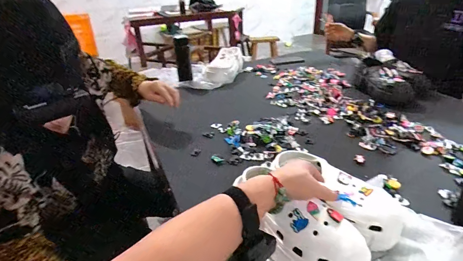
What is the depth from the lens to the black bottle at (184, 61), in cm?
114.0
